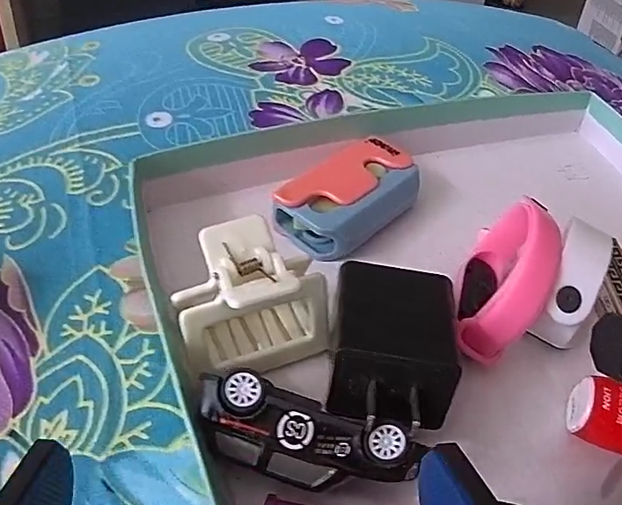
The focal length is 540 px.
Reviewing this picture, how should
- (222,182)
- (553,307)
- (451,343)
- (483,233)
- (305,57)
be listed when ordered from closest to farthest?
(451,343) < (553,307) < (483,233) < (222,182) < (305,57)

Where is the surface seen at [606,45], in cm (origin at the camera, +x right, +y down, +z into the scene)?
(99.7, -70.0, 151.6)

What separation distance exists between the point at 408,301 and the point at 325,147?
0.113 metres

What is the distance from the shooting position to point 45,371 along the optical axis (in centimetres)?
18.2

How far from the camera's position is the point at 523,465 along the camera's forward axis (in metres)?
0.171

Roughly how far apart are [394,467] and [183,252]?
0.428 feet

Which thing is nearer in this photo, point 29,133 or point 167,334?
point 167,334

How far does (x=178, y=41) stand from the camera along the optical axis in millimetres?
346

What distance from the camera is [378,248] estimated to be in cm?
23.6

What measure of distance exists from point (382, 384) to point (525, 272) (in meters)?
0.065

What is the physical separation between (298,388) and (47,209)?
0.150m

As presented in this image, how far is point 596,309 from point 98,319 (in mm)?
214

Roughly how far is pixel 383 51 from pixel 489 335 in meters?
0.250

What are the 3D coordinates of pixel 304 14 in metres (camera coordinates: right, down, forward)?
(-0.001, -0.185, 0.390)

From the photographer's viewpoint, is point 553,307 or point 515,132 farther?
point 515,132

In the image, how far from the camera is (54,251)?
22.2cm

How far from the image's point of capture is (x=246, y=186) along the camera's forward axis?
0.256 metres

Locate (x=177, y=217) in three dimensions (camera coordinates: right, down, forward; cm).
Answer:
(-6.0, -1.6, 24.0)

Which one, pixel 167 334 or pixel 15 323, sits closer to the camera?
pixel 167 334

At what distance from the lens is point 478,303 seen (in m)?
0.201

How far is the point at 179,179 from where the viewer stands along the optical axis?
23.9 cm

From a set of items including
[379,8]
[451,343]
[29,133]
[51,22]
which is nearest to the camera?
[451,343]

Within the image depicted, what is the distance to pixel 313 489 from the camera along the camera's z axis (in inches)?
5.66
